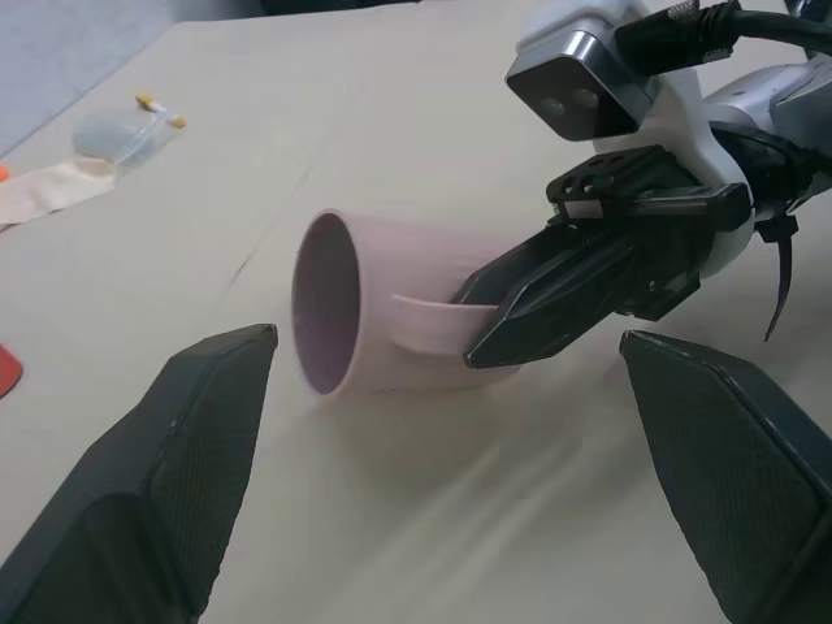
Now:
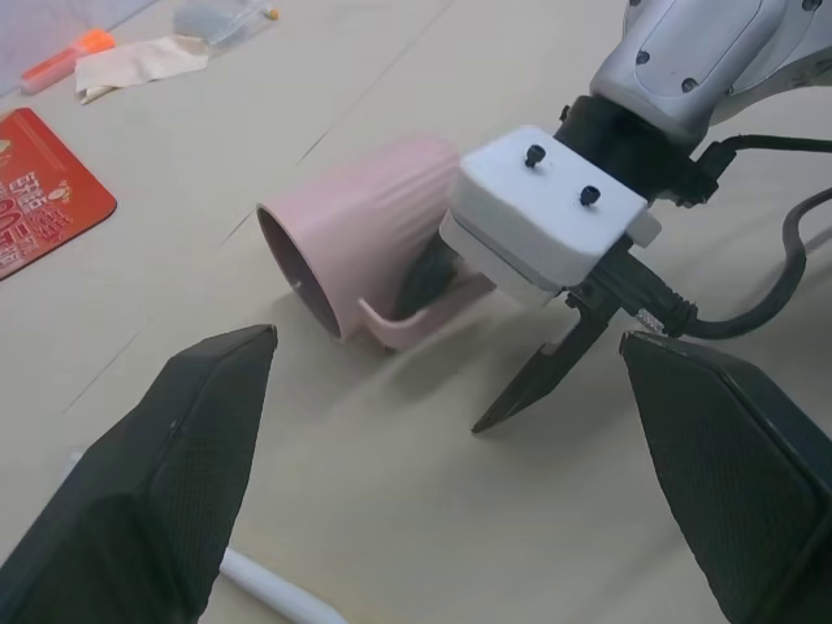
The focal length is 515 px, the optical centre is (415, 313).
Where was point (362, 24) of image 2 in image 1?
[273, 123]
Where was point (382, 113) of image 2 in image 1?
[309, 221]
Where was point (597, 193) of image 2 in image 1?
moved
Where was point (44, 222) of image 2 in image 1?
out of view
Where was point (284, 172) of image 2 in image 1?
[212, 302]
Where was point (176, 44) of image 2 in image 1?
[76, 168]
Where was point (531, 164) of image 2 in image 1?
moved
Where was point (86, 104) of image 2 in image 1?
out of view
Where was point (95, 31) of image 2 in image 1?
out of view
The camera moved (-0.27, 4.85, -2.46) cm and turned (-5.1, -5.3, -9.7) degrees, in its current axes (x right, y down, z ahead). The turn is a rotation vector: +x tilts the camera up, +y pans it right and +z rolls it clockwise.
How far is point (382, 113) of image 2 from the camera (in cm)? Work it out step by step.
Match in image 1: (309, 221)
Lens distortion: small
Without the rotation = (309, 221) rotated by (5.1, 5.3, 9.7) degrees = (377, 162)
Parallax in y = 162 − 113 = 49 px
Pixels from centre = 162 − 313 = -151 px
Depth = (focal length × move down − pixels from centre × move ahead) / parallax = (515 × 4.85 − (-151) × (-2.46)) / 49 = (2497.75 − 371.46) / 49 = 2126.29 / 49 = 43.4 cm
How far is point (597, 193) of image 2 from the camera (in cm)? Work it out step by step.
Match in image 1: it moved, so can't triangulate
Estimated depth ≈ 16.3 cm
